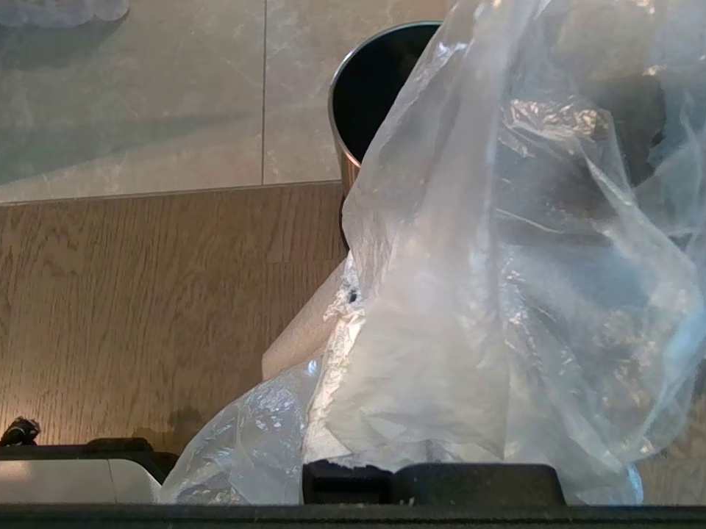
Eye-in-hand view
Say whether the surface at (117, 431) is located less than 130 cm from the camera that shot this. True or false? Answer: true
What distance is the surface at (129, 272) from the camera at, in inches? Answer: Around 29.5 in.
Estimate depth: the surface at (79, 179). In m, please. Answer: That's 0.804 m.
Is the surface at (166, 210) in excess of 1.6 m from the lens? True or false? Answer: false
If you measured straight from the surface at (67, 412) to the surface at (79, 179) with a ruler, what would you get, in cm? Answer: I'd say 37.9 cm.
